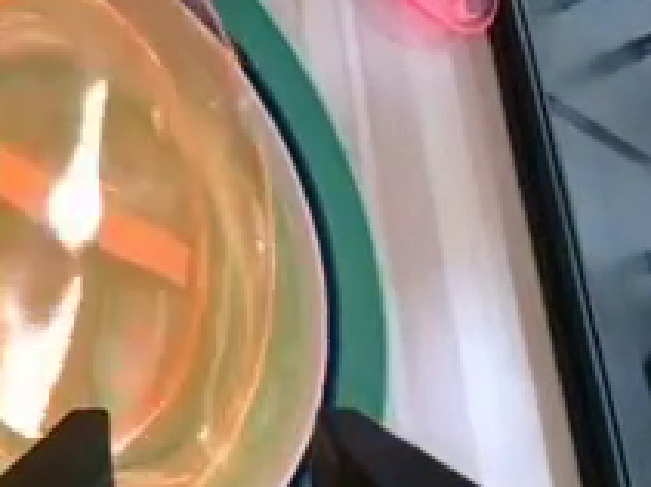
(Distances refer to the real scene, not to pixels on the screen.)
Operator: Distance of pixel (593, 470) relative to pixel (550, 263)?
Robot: 0.117 meters
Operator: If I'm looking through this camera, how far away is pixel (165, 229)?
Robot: 0.295 meters
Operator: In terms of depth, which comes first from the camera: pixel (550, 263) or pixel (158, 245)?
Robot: Pixel (158, 245)
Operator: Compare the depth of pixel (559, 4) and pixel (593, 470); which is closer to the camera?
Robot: Pixel (593, 470)
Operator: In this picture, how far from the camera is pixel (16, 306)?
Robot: 0.245 meters
